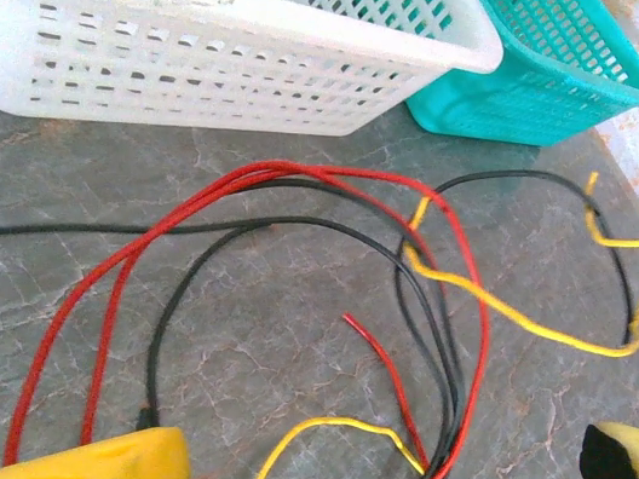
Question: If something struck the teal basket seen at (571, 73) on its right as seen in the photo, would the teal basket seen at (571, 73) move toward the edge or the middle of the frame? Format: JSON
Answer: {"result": "the middle"}

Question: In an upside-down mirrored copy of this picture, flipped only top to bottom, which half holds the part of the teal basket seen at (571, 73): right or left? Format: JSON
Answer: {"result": "right"}

